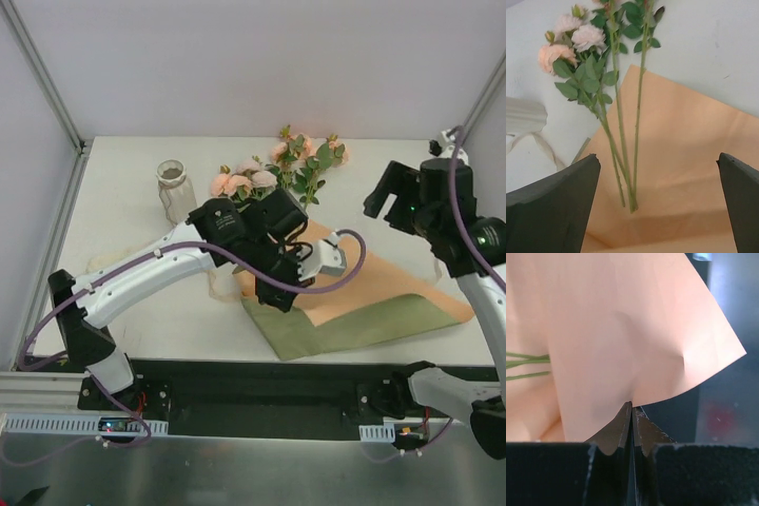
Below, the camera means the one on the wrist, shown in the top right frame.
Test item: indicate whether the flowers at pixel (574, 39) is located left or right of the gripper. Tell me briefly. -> The flowers at pixel (574, 39)? left.
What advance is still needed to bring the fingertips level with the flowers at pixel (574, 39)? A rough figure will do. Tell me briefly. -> 0.38 metres in the pointing direction.
